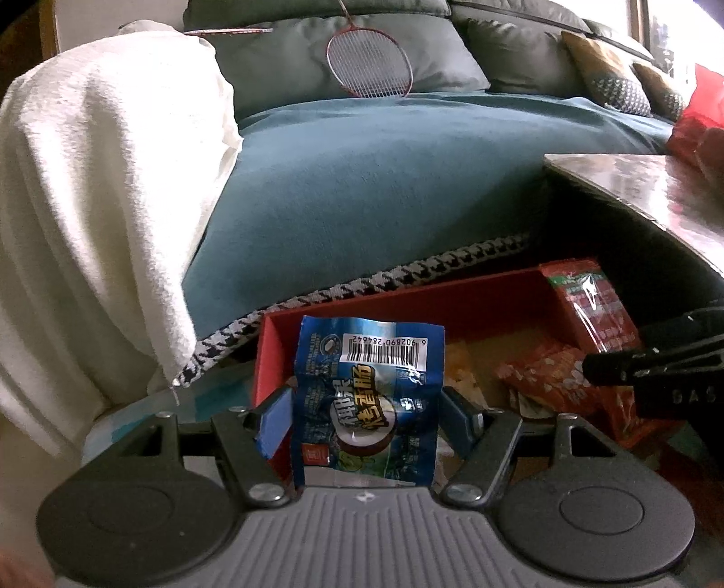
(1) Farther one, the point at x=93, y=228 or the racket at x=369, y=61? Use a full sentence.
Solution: Depth comparison of the point at x=93, y=228 and the racket at x=369, y=61: the farther is the racket at x=369, y=61.
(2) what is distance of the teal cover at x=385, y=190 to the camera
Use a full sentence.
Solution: The camera sees the teal cover at x=385, y=190 at a depth of 26 centimeters.
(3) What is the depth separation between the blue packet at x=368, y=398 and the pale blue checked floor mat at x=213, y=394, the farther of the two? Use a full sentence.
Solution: The pale blue checked floor mat at x=213, y=394 is more remote from the camera than the blue packet at x=368, y=398 by 15 centimeters.
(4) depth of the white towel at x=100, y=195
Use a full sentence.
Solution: Measured from the camera, the white towel at x=100, y=195 is 17 centimeters away.
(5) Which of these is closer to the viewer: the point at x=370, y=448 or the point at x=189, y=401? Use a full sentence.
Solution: For the point at x=370, y=448 versus the point at x=189, y=401, closer to the camera is the point at x=370, y=448.
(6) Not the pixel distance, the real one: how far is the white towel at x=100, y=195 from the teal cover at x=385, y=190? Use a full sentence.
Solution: The segment joining the white towel at x=100, y=195 and the teal cover at x=385, y=190 has a length of 22 centimeters.
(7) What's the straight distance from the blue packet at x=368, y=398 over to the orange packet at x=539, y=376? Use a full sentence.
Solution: The orange packet at x=539, y=376 lies at a distance from the blue packet at x=368, y=398 of about 16 centimeters.
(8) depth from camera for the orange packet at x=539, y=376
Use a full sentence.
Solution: The photo places the orange packet at x=539, y=376 at a depth of 22 centimeters.
